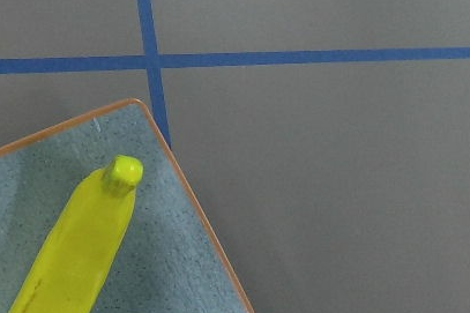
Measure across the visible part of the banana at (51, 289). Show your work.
Actual span ≈ 3.5 cm
Opposite edges: (26, 278), (90, 308)
Apparent span = √((90 - 26)² + (308 - 278)²) = 71 px
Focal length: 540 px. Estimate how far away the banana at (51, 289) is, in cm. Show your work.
Distance from the camera = focal length × actual span / apparent span = 540 × 3.5 / 71 = 26.6 cm
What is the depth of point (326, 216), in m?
0.397
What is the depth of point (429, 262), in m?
0.415
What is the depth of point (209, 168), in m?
0.377
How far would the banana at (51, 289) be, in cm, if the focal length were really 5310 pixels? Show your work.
Distance from the camera = focal length × actual span / apparent span = 5310 × 3.5 / 71 = 261.8 cm
